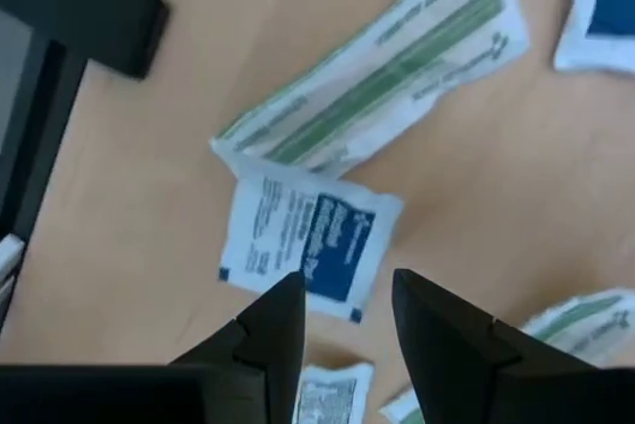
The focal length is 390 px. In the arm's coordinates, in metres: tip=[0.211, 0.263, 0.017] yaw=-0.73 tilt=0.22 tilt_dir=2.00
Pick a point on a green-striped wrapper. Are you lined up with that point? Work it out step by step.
Green-striped wrapper: at (375, 77)
Going straight down, the gripper lands at: (354, 262)
Error right in the image ~ 0.005 m
Error up in the image ~ 0.056 m
Image right, in the arm's axes = (cos(yaw), sin(yaw)) = (cos(-0.73), sin(-0.73)) = (0.745, -0.667)
Image up, in the arm's axes = (-sin(yaw), cos(yaw)) = (0.667, 0.745)
Move = error right * image right + error up * image up = 0.005 * (0.745, -0.667) + 0.056 * (0.667, 0.745) = (0.041, 0.038) m
New position = tip + move = (0.211, 0.263) + (0.041, 0.038) = (0.252, 0.301) m
Distance to move = sqrt(0.041**2 + 0.038**2) = 0.056 m
Lined up (within 0.02 m)? 0.056 >= 0.02, so no
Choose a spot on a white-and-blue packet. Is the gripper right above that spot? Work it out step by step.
White-and-blue packet: at (309, 234)
Going straight down, the gripper lands at: (354, 262)
Error right in the image ~ -0.014 m
Error up in the image ~ 0.009 m
Image right, in the arm's axes = (cos(yaw), sin(yaw)) = (cos(-0.73), sin(-0.73)) = (0.745, -0.667)
Image up, in the arm's axes = (-sin(yaw), cos(yaw)) = (0.667, 0.745)
Move = error right * image right + error up * image up = -0.014 * (0.745, -0.667) + 0.009 * (0.667, 0.745) = (-0.004, 0.016) m
New position = tip + move = (0.211, 0.263) + (-0.004, 0.016) = (0.207, 0.279) m
Distance to move = sqrt((-0.004)**2 + 0.016**2) = 0.016 m
Lined up (within 0.02 m)? 0.016 < 0.02, so yes
